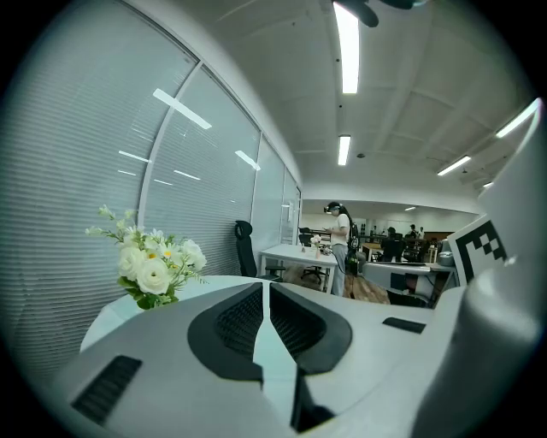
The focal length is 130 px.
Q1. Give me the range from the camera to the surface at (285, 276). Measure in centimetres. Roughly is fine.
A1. 269 cm

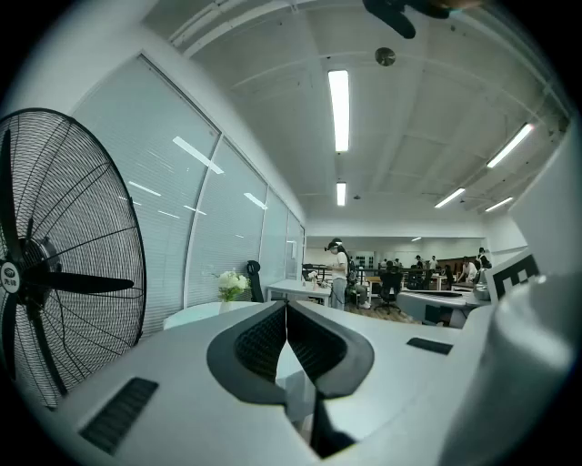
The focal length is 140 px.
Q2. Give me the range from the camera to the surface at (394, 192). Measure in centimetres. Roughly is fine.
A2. 409 cm

